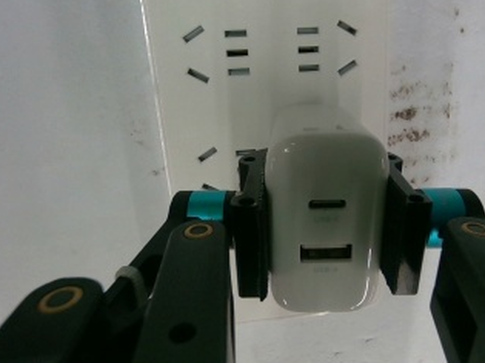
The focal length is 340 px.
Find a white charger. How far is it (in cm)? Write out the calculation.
Location: (327, 169)
Edges: (270, 208), (384, 208)
Apparent size = 384 - 270 = 114 px
Real size ≈ 3.1 cm
Depth = focal length · real size / apparent size = 340 · 3.1 / 114 = 9.2 cm
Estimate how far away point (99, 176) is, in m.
0.15
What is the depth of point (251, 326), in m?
0.18
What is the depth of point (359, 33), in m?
0.12
